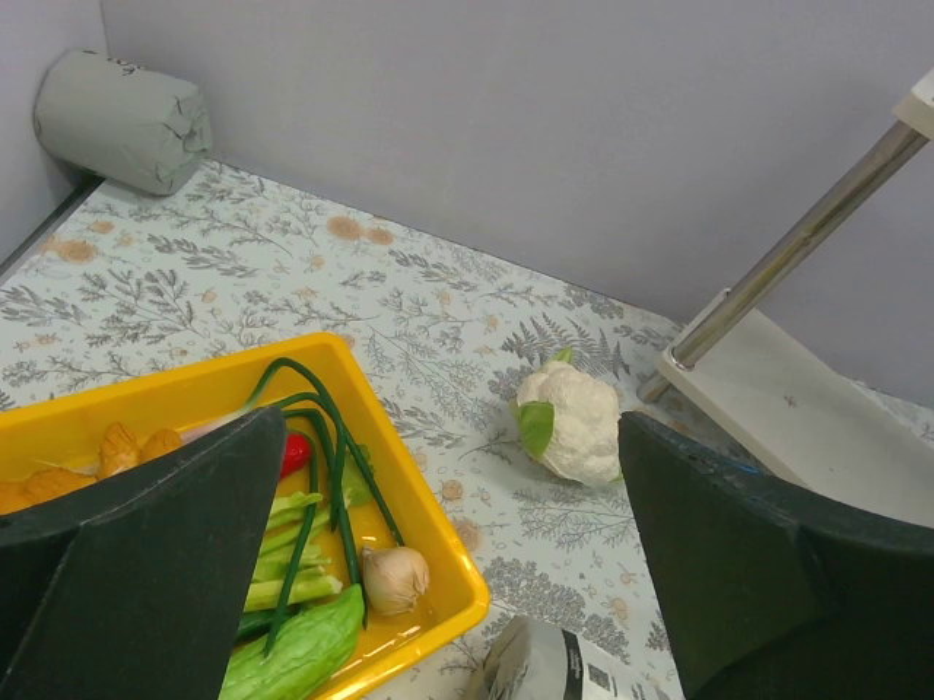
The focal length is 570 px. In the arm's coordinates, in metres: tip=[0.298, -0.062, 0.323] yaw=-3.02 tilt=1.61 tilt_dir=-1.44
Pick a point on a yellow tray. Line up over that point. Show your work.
Yellow tray: at (60, 430)
Going straight down, the gripper lands at: (303, 661)
Offset right in the image ≈ -0.176 m
Offset up in the image ≈ 0.119 m
Image right, in the arm's axes = (cos(yaw), sin(yaw)) = (cos(-3.02), sin(-3.02)) = (-0.993, -0.121)
Image up, in the arm's axes = (-sin(yaw), cos(yaw)) = (0.121, -0.993)
Move = offset right × image right + offset up × image up = -0.176 × (-0.993, -0.121) + 0.119 × (0.121, -0.993) = (0.189, -0.097) m
Goal = tip + move = (0.298, -0.062) + (0.189, -0.097) = (0.487, -0.159) m
Length of the move = √(0.189² + (-0.097)²) = 0.212 m
Lined up to begin with (within 0.02 m)? 0.212 ≥ 0.02, so no
